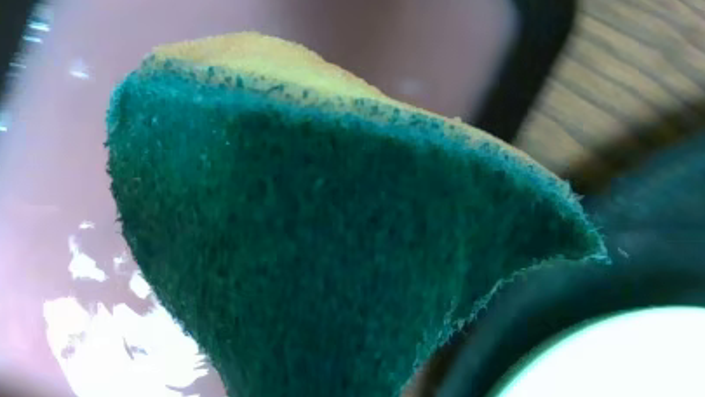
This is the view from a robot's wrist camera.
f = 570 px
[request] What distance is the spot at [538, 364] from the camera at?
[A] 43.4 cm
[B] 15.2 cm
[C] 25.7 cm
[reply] [C] 25.7 cm
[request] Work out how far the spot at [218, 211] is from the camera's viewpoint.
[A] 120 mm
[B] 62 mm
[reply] [B] 62 mm
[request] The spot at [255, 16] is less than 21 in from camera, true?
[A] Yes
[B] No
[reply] [A] Yes
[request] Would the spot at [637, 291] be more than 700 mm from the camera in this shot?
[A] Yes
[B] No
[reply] [B] No
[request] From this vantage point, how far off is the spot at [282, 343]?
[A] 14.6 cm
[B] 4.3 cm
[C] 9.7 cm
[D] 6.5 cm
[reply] [D] 6.5 cm
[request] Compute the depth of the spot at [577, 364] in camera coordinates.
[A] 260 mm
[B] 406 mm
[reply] [A] 260 mm
